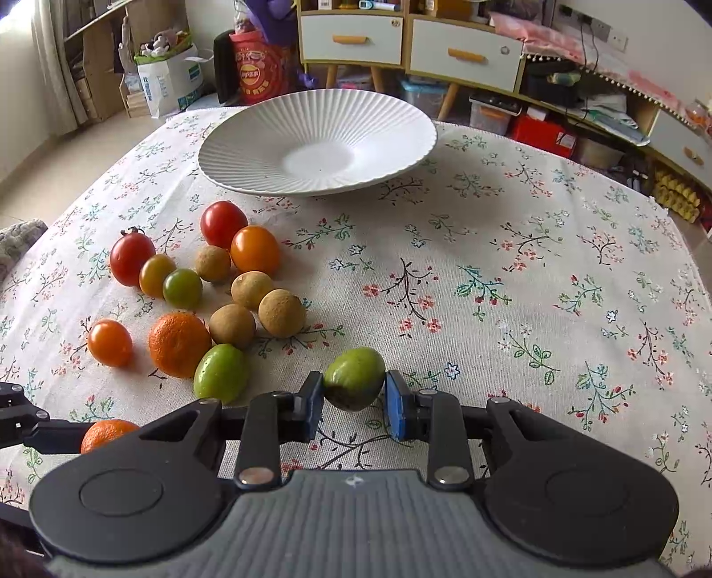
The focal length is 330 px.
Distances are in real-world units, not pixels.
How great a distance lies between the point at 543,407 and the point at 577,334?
0.062 m

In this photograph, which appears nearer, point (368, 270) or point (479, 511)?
point (479, 511)

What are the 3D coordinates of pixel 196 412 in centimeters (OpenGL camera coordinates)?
(-4.5, -3.1, -8.3)

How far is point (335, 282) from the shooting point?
0.206m

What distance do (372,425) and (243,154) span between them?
0.249 m

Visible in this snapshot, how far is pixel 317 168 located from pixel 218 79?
3.976ft

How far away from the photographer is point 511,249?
225 millimetres

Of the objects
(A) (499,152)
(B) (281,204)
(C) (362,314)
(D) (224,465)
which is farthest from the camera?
(A) (499,152)

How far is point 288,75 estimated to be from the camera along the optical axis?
3.647 ft

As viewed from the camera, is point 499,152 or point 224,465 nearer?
point 224,465

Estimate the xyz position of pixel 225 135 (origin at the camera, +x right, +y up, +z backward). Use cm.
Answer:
(-12.1, 15.9, -27.1)

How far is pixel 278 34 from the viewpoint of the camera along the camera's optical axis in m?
0.911

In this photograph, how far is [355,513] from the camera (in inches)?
1.73

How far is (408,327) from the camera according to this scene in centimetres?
19.0

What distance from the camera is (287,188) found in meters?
0.223

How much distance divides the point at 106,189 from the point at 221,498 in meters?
0.411

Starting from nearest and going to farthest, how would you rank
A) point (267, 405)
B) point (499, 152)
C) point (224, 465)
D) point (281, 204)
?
point (267, 405) < point (224, 465) < point (281, 204) < point (499, 152)

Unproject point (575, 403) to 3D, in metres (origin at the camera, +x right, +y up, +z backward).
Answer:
(0.131, -0.060, -0.157)

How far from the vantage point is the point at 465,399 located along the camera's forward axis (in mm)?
165

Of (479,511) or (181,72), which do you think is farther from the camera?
(181,72)

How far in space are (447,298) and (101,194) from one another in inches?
15.40

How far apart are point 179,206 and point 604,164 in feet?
4.350

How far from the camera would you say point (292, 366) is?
0.576 ft
